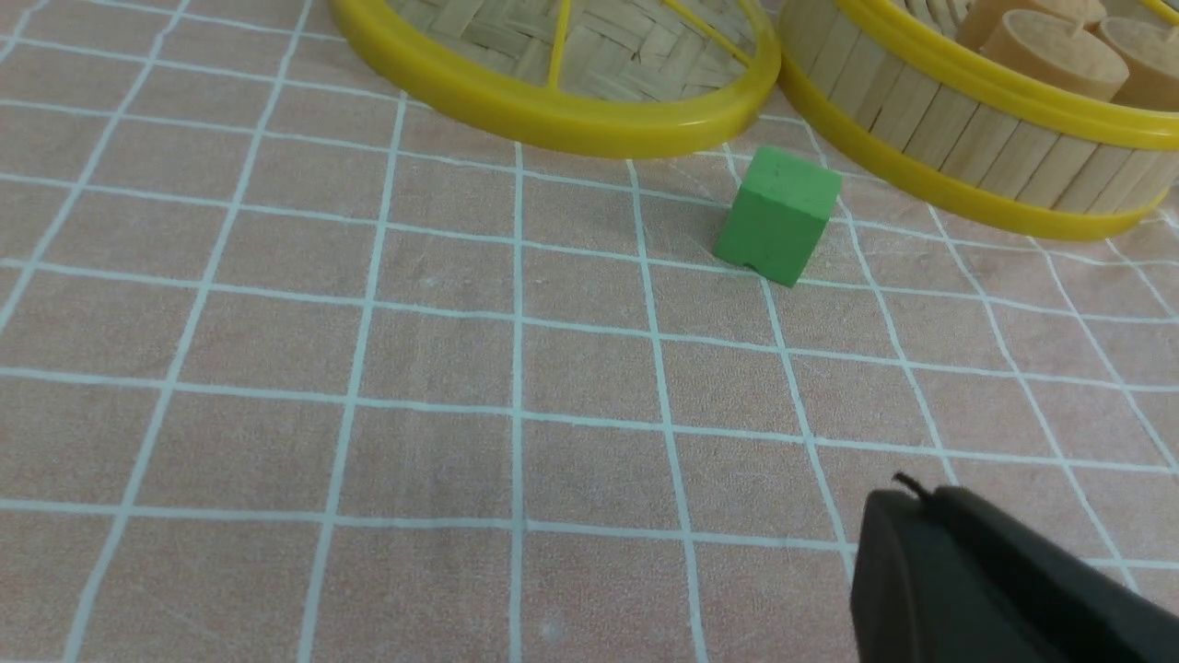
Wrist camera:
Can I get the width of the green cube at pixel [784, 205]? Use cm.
The breadth of the green cube at pixel [784, 205] is about 3.4 centimetres.
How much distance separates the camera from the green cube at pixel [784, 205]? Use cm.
The range from the camera to the green cube at pixel [784, 205] is 30.4 centimetres.
